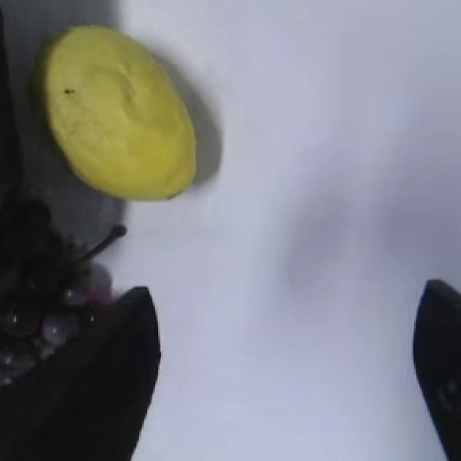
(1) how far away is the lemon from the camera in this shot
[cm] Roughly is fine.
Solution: 20 cm.
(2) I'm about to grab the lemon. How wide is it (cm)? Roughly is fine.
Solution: 5 cm, roughly.
